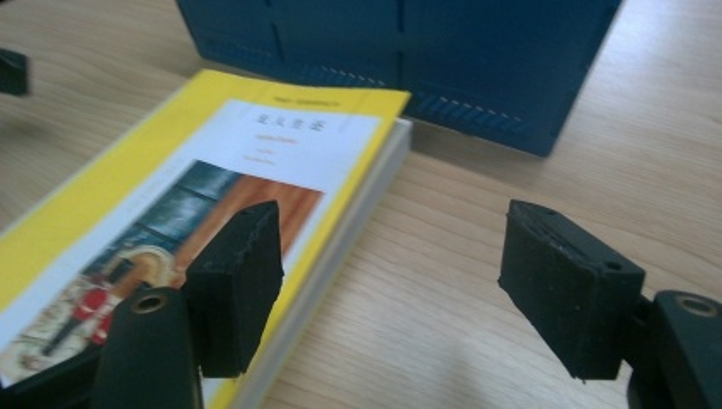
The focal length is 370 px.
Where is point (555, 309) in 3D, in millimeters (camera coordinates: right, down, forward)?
(40, 22, 76)

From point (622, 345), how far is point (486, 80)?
140 mm

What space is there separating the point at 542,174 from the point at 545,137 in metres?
0.019

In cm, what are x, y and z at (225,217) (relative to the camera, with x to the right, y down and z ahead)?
(-5.8, 0.6, 15.8)

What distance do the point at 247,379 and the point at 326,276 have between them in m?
0.052

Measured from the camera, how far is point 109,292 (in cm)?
14.4

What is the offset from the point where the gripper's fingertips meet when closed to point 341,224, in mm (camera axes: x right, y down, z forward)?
(-16, 2, 38)

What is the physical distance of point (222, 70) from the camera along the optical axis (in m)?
0.265

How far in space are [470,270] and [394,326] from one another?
4.1 cm

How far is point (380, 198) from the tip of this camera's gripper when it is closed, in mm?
74

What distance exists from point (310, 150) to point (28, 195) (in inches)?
6.47

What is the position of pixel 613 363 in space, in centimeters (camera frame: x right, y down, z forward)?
(4.8, 3.0, 6.9)

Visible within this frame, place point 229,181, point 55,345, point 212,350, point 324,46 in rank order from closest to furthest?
point 212,350 → point 55,345 → point 229,181 → point 324,46

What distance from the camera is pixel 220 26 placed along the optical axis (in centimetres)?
24.2

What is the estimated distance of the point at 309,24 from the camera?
0.205m

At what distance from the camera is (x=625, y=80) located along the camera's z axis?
0.228 metres

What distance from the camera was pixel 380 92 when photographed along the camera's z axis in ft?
0.606

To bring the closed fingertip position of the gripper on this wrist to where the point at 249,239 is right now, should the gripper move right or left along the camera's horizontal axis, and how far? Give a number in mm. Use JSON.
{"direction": "left", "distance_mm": 32}

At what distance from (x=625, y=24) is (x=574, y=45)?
0.573 ft

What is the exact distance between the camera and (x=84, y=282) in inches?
5.83

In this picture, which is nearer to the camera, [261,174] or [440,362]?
[440,362]

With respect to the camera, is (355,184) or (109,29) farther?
(109,29)

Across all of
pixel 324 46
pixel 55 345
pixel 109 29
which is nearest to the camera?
pixel 55 345

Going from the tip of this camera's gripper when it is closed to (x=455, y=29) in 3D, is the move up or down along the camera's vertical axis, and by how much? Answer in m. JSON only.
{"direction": "up", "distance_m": 0.085}

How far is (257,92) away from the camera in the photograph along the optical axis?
0.214 meters

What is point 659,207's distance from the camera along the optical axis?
0.171 m
